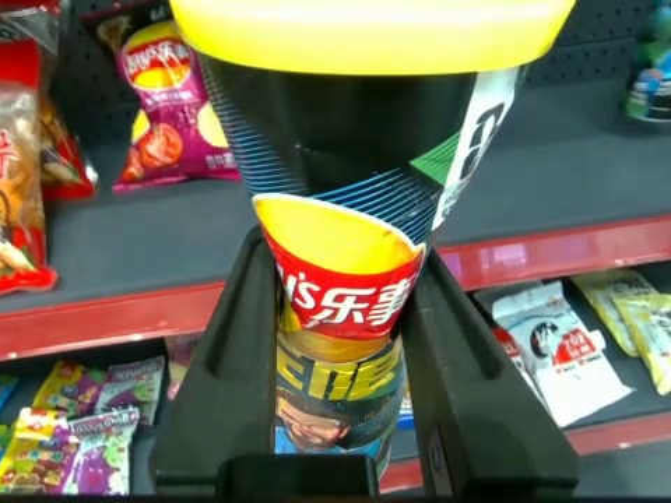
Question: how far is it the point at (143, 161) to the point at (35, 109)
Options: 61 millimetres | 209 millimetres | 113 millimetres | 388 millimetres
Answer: 113 millimetres

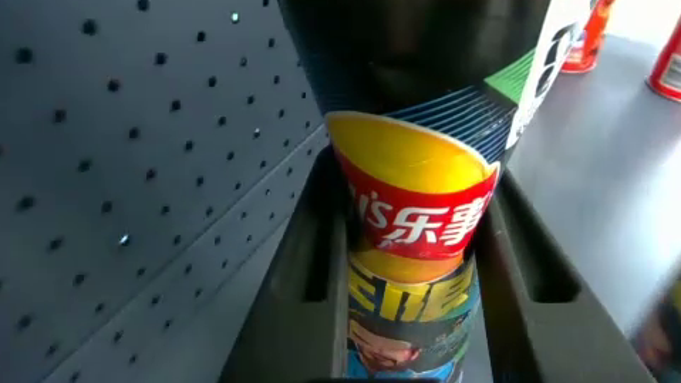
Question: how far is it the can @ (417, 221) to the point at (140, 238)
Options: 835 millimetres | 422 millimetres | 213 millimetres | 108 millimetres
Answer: 213 millimetres

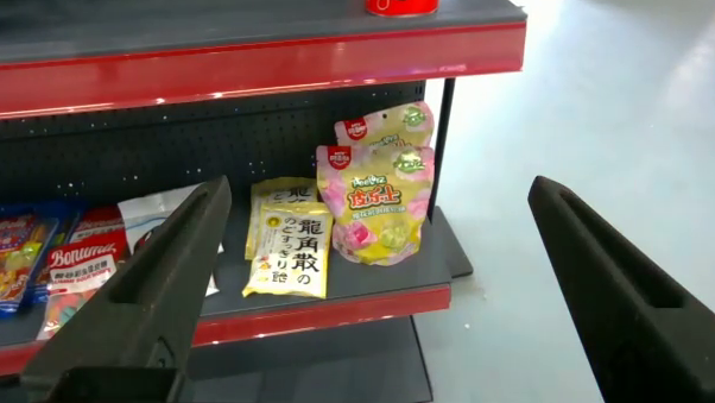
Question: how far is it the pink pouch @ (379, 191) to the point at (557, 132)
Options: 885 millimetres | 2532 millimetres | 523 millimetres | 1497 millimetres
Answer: 1497 millimetres

